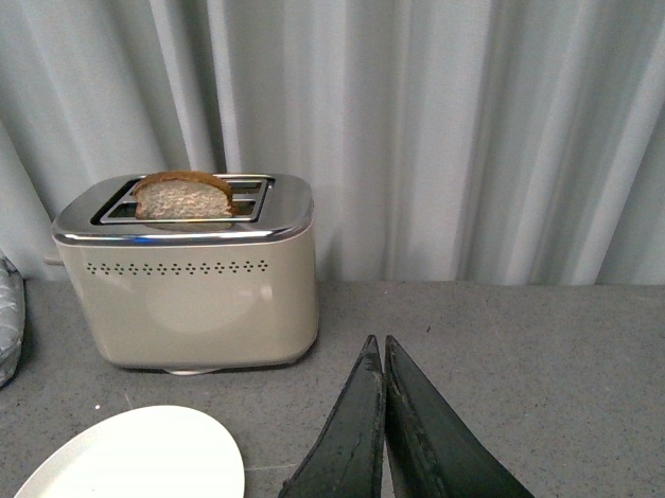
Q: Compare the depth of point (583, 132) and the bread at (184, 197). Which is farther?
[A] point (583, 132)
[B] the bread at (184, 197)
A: [A]
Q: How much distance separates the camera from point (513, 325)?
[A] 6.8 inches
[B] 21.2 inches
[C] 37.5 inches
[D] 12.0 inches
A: [B]
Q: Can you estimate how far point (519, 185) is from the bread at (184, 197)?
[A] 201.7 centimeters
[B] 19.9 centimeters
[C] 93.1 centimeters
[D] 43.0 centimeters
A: [D]
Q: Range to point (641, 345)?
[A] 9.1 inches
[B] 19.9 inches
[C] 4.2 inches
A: [B]
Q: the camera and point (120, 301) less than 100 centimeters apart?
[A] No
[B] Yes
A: [B]
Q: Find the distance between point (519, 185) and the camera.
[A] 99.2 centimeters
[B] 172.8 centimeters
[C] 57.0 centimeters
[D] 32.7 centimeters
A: [C]
